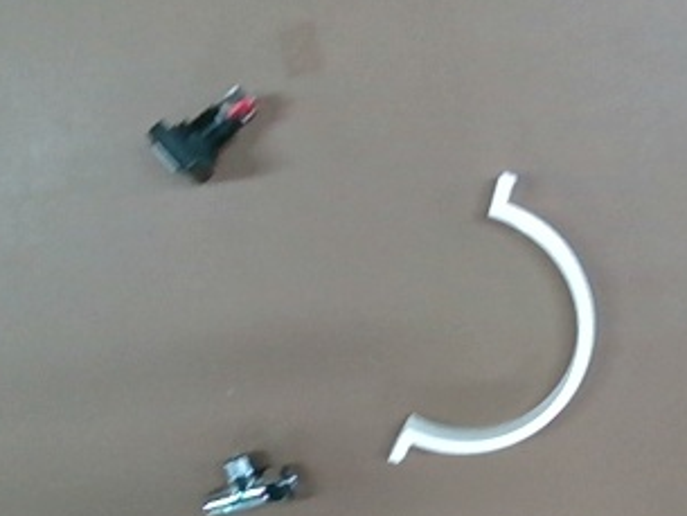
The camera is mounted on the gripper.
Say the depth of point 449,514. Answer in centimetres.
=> 56.6 cm
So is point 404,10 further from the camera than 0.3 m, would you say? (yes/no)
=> Yes
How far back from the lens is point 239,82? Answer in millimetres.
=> 565 mm
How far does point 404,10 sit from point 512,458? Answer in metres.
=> 0.289 m
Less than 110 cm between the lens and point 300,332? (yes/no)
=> Yes
